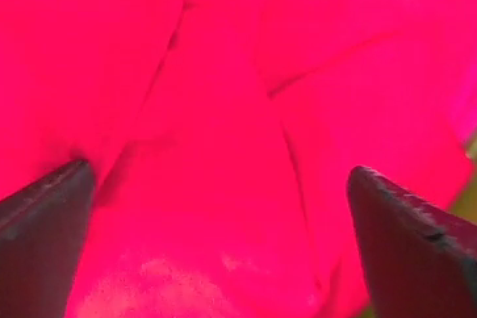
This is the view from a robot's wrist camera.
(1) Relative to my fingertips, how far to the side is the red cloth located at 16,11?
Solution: left by 5.7 centimeters
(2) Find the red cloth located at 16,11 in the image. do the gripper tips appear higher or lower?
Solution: lower
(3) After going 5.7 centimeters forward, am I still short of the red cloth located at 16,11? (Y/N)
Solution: N
